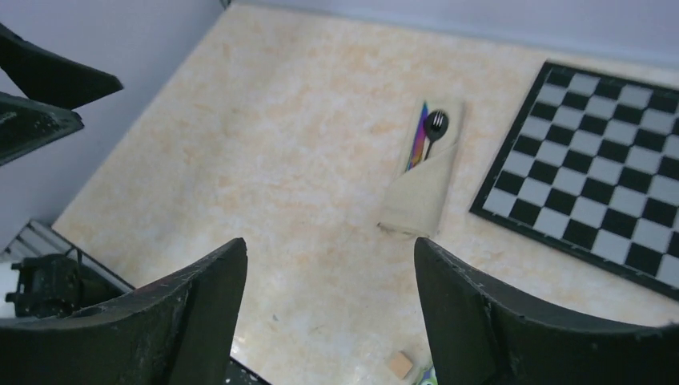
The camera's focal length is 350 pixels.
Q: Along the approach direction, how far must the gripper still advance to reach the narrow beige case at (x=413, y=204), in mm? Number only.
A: 246
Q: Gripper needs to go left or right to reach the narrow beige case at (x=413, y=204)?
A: right
